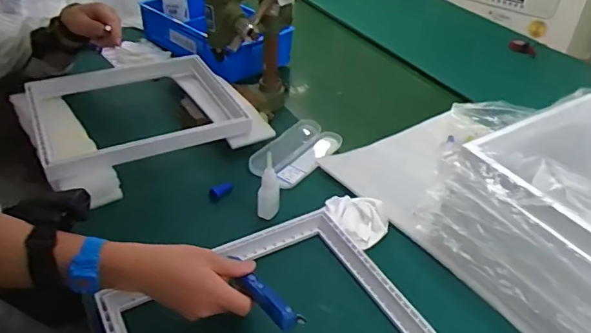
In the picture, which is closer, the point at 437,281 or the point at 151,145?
the point at 437,281

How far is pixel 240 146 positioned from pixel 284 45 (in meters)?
0.329

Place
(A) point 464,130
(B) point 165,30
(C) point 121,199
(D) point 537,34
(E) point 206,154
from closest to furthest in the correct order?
(C) point 121,199
(E) point 206,154
(A) point 464,130
(B) point 165,30
(D) point 537,34

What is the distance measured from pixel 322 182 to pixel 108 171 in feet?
1.078

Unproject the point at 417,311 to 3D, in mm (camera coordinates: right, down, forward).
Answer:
(146, 174, 583)

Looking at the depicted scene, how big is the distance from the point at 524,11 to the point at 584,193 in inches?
51.40

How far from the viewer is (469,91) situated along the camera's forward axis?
1.478m

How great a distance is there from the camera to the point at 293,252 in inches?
26.28

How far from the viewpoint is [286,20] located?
34.79 inches

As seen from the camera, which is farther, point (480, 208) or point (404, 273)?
point (404, 273)

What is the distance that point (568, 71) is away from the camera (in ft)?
4.447

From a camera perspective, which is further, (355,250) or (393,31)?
(393,31)

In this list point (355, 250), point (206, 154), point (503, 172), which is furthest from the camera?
point (206, 154)

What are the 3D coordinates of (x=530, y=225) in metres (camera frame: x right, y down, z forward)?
(0.260, 0.065, 0.537)

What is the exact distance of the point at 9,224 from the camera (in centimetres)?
47.6

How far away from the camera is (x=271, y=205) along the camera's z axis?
71.2cm

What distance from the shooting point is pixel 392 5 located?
147.0 centimetres

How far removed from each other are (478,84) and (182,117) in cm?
94.5

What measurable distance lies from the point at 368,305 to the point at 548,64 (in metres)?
1.035

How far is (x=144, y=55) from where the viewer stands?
104.8 centimetres

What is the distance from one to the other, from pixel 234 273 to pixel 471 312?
0.302 m

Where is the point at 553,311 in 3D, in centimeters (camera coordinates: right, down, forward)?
(28.2, 15.8, 53.0)

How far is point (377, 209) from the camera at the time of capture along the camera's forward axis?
0.712m
